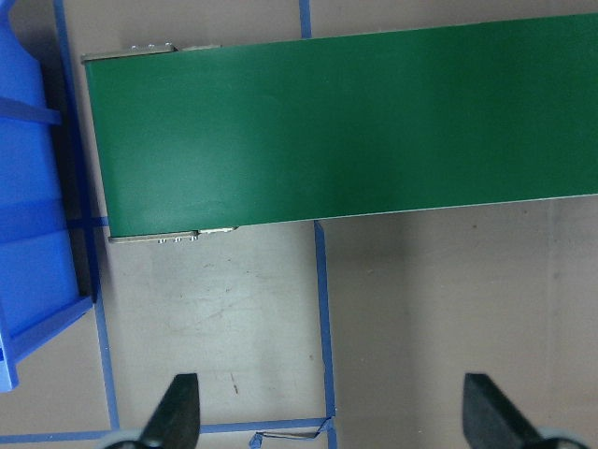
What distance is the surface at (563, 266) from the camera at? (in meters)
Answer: 0.453
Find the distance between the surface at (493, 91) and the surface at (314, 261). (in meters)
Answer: 0.230
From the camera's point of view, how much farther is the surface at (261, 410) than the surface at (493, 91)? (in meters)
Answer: 0.110
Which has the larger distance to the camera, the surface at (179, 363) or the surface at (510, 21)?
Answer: surface at (179, 363)
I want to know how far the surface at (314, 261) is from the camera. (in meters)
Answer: 0.454
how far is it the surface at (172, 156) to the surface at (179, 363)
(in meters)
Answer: 0.231
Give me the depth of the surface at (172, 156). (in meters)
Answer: 0.374
